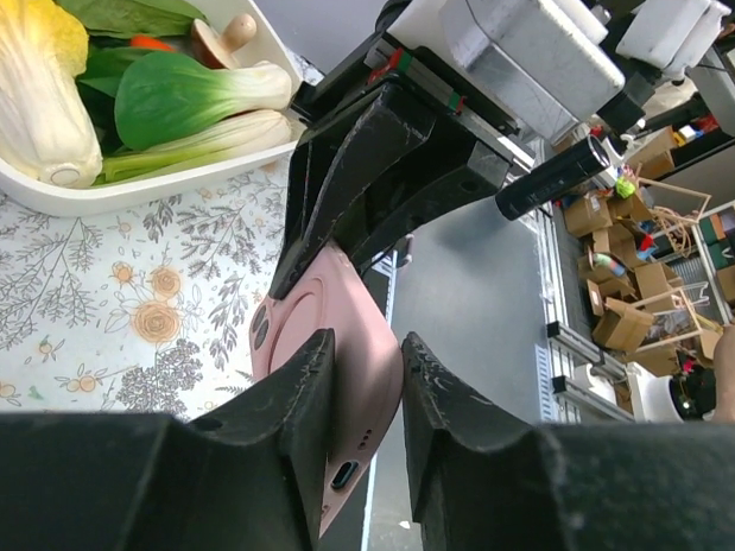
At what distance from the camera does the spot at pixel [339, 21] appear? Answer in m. That's 0.735 meters.
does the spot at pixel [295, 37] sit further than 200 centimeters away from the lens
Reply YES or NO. NO.
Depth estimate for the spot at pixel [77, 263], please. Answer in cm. Roughly 40.6 centimeters.
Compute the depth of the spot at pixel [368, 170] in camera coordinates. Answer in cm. It's 18.1 centimeters away.
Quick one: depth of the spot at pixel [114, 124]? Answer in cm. About 42.4 centimeters from the camera.
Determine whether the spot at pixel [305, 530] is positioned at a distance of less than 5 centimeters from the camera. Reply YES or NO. NO.
